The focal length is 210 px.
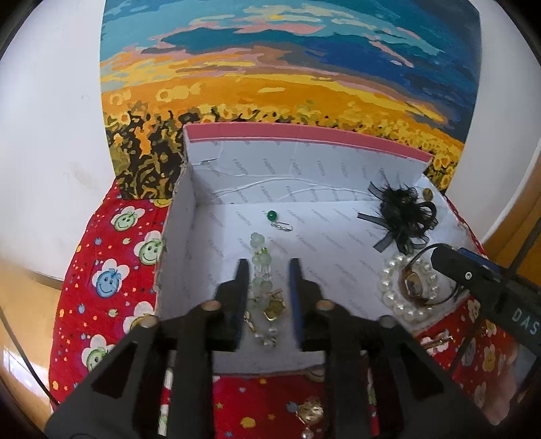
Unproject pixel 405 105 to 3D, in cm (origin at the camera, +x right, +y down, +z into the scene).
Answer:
(15.6, -12.4, 17.1)

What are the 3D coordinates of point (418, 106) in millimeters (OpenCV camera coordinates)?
(178, -129, 170)

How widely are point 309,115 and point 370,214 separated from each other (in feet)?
0.427

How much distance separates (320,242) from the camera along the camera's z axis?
0.609ft

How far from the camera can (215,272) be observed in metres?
0.155

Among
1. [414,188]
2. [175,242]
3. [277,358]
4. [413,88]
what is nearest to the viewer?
[277,358]

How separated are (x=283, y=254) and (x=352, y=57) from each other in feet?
0.640

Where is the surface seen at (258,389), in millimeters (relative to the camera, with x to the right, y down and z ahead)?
(-6, 110, 97)

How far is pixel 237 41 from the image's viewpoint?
0.127 metres

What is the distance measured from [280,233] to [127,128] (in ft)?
0.604

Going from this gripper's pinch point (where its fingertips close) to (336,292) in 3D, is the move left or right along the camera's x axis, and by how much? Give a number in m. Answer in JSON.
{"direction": "right", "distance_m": 0.055}

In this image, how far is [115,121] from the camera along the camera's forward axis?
15.0cm

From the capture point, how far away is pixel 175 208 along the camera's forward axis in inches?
5.46

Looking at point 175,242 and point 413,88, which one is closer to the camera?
point 175,242

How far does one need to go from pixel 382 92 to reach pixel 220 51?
16.2 cm

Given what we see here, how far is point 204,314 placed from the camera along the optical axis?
2.84 inches

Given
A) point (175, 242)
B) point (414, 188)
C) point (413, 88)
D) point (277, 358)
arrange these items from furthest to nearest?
point (414, 188) → point (413, 88) → point (175, 242) → point (277, 358)

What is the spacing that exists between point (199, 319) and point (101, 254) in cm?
15.5

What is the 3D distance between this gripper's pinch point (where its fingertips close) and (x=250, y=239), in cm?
5.5

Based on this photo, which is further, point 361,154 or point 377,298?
point 361,154

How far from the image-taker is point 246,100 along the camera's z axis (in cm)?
16.3

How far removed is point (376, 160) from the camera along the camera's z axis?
0.192 m

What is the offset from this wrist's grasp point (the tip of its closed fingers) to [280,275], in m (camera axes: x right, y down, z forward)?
(0.011, 0.012, 0.027)

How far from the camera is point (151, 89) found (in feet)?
0.459

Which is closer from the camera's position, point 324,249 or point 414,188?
point 324,249

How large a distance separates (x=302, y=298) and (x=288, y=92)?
165 millimetres

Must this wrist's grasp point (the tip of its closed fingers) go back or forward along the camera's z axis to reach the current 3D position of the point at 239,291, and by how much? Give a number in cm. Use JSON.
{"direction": "back", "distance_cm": 4.1}
